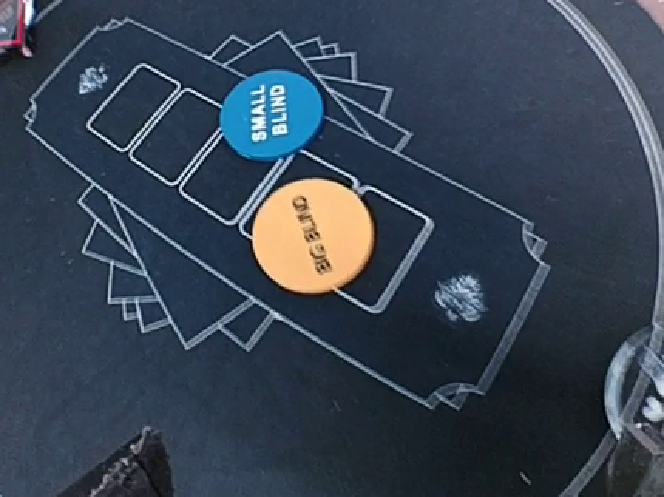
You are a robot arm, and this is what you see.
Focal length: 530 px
Estimate how far the orange Big Blind button sits to the left or right of the gripper tips. Answer in mm. Roughly is fine. Reply in plain English.
=> Approximately 33 millimetres left.
Tell me whether the jaws would still fall short of the orange Big Blind button once pushed 50 millimetres along their axis. Reply YES or NO.
=> YES
